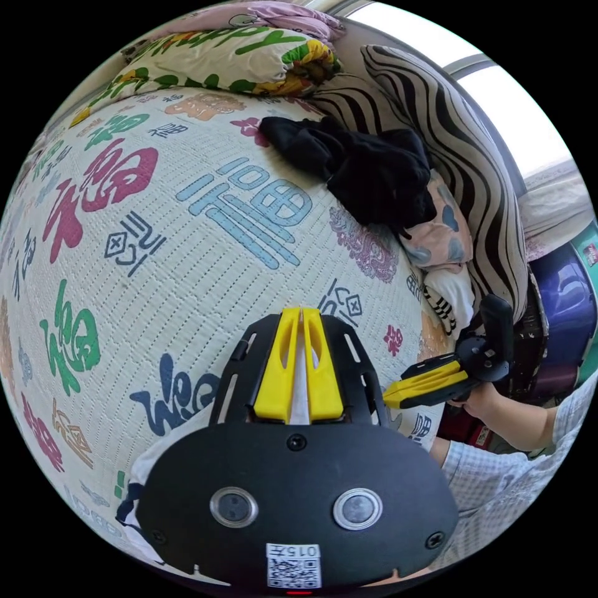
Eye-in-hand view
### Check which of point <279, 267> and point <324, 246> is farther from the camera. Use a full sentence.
Seen from the camera, of point <279, 267> and point <324, 246> the further one is point <324, 246>.

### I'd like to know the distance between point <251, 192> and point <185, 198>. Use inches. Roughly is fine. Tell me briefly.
From point <251, 192> to point <185, 198> it is 4 in.

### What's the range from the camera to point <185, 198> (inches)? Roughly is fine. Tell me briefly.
By my estimate, point <185, 198> is 6 in from the camera.

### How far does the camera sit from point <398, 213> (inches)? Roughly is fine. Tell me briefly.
The camera is separated from point <398, 213> by 11 in.

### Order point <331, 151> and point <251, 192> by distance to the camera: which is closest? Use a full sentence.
The nearer to the camera, of point <331, 151> and point <251, 192>, is point <251, 192>.

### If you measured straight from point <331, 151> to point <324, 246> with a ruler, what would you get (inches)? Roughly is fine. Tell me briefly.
The distance from point <331, 151> to point <324, 246> is 8 in.

